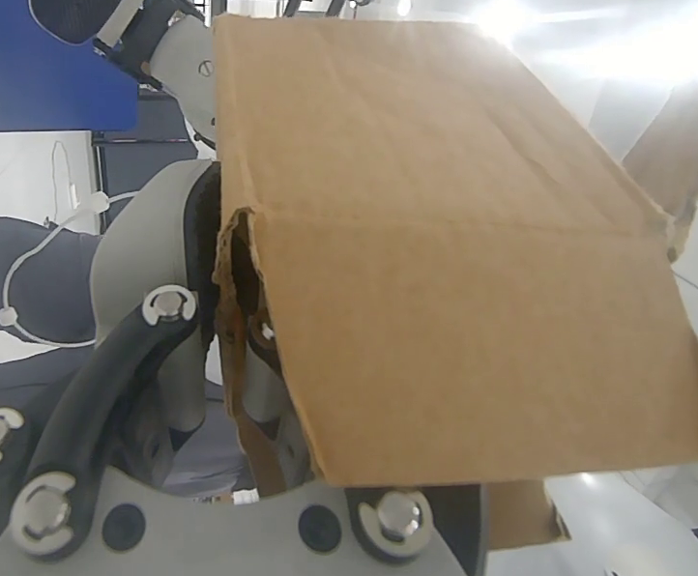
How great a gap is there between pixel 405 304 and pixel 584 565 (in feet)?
1.225

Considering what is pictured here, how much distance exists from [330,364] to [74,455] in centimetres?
4.0

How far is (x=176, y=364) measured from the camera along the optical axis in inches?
3.49

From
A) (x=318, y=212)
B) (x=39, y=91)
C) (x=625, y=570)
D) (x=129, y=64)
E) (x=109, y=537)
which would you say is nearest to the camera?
(x=109, y=537)

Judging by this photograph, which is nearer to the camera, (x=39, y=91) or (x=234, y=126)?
(x=234, y=126)

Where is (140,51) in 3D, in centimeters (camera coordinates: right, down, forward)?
(-10.0, -11.7, 20.0)

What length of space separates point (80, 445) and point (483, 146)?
94mm

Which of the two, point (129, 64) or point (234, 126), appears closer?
point (234, 126)

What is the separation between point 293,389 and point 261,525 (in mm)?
18

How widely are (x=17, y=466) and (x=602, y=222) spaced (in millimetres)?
111

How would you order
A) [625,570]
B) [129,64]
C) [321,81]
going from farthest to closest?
[625,570] > [129,64] > [321,81]

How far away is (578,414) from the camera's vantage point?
84 mm

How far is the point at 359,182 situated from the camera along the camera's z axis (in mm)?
90

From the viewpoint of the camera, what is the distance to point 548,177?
0.102m

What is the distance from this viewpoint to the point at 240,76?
0.324 ft

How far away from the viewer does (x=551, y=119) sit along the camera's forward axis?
4.40 inches

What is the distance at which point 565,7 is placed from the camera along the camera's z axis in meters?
4.899

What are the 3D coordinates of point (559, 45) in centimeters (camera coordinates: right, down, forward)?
(221.3, -251.9, 506.1)

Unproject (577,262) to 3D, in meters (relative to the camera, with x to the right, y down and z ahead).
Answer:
(0.040, -0.005, 0.094)

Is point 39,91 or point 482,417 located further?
point 39,91

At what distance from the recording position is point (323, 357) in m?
0.075

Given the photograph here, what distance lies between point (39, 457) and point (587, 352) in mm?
88

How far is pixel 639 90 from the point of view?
181.23 inches
